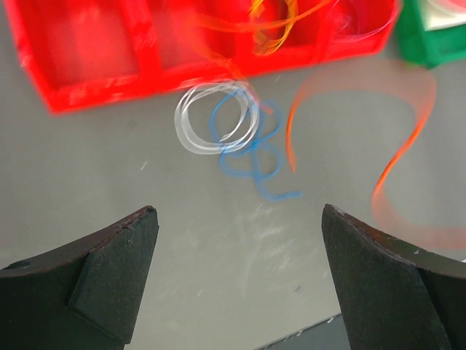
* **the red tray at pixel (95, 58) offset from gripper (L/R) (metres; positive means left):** 0.188
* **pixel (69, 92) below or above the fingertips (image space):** above
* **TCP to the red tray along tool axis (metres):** 0.268
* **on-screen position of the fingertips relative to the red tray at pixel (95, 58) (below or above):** below
